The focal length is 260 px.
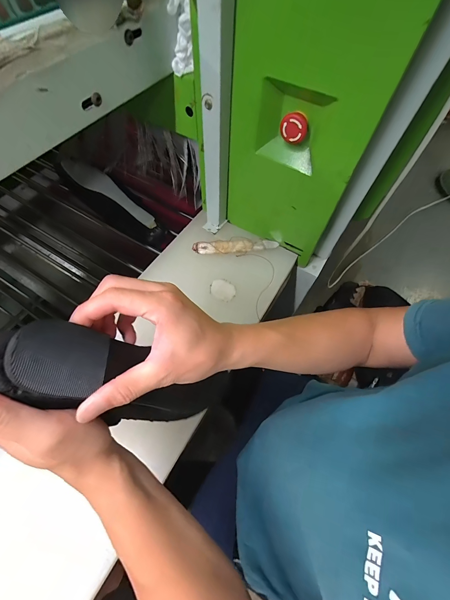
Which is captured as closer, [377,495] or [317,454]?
[377,495]

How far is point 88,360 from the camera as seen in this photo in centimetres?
21.2

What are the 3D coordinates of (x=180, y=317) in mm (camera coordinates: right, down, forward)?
(-38, 15, 223)

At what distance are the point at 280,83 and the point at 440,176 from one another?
2.203 metres

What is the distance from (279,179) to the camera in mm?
416

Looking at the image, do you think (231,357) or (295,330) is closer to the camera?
(231,357)

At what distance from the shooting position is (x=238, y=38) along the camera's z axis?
310 millimetres

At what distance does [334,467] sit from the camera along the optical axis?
239 millimetres

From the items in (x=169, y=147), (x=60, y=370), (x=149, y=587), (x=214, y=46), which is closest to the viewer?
(x=60, y=370)

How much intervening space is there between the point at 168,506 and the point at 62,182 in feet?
2.098

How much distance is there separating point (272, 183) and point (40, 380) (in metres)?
0.406

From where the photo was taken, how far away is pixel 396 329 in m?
0.329

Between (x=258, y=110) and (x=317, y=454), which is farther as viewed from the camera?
(x=258, y=110)

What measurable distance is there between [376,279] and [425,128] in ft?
5.545

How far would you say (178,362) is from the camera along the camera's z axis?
22.7 cm

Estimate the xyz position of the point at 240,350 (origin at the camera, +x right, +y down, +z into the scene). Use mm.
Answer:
(15, 51, 265)

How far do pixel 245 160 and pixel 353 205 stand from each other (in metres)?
0.201

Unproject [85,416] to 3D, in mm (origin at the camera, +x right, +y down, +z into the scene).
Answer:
(-106, 88, 198)

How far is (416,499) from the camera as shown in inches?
6.99

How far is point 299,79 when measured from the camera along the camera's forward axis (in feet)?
0.992

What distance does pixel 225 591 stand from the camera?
23.8 centimetres

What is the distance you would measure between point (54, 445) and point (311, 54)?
15.90 inches

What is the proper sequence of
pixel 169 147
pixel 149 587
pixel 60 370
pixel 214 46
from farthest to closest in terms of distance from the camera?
pixel 169 147 → pixel 214 46 → pixel 149 587 → pixel 60 370
